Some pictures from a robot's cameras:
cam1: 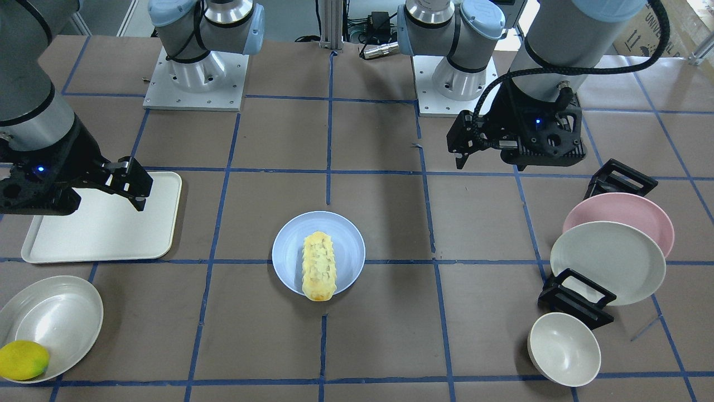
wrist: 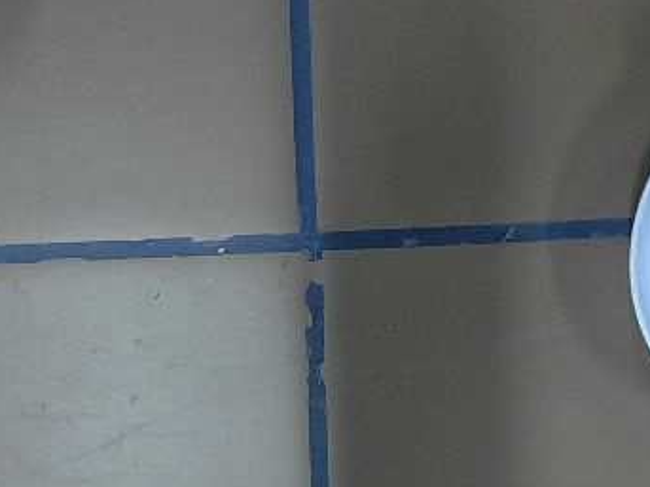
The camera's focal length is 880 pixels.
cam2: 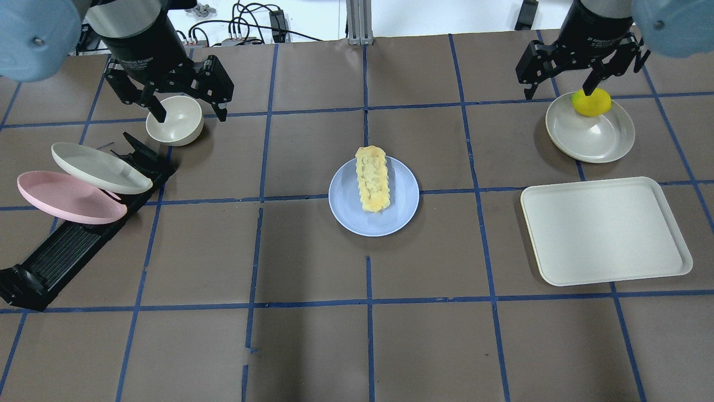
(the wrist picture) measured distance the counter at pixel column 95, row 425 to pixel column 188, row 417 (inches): 2.1
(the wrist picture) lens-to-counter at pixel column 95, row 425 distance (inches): 18.8
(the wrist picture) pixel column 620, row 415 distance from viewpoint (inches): 19.4
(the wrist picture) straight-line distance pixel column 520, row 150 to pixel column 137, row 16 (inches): 8.2
